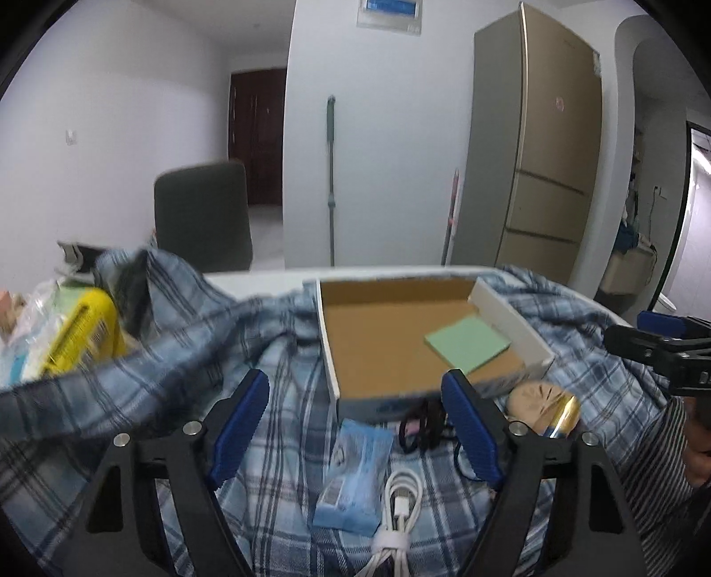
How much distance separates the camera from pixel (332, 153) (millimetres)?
1201mm

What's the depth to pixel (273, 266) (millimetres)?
2324mm

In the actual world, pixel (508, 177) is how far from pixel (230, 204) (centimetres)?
109.2cm

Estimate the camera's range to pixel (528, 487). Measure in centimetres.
4.3cm

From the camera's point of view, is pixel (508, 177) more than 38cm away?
Yes

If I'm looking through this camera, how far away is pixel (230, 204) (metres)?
0.886m

